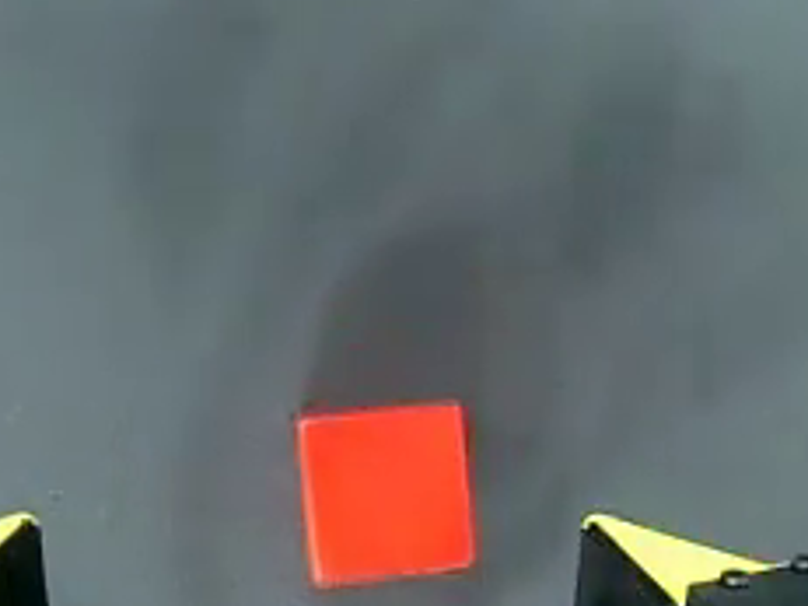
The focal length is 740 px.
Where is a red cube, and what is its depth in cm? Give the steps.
Location: (386, 492)
Edge pixels: (304, 501), (471, 489)
Apparent size = √((471 - 304)² + (501 - 489)²) = 167 px
Physical size ≈ 3.0 cm
Distance = focal length · physical size / apparent size = 740 · 3.0 / 167 = 13.3 cm
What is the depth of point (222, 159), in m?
0.17
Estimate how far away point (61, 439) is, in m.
0.15
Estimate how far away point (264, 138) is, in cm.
16.7
